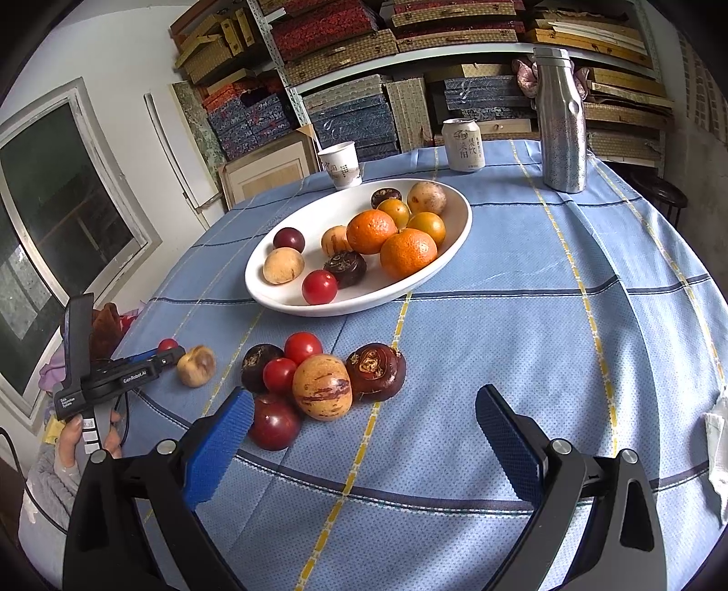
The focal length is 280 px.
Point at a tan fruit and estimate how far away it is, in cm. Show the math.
Pixel: (322, 384)
Edge pixels: (292, 393), (350, 382)
Apparent size = √((350 - 292)² + (393 - 382)²) = 59 px
Real size ≈ 3.6 cm
Distance from the camera = focal length × real size / apparent size = 280 × 3.6 / 59 = 17.1 cm
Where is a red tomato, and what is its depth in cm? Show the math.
Pixel: (301, 345)
Edge pixels: (285, 355), (317, 338)
Apparent size = √((317 - 285)² + (355 - 338)²) = 36 px
Real size ≈ 2.7 cm
Distance from the camera = focal length × real size / apparent size = 280 × 2.7 / 36 = 21.0 cm
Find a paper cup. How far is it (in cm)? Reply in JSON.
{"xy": [340, 161], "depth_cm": 45.3}
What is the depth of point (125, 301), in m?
0.95
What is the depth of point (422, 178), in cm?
43.4
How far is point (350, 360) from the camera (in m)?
0.19
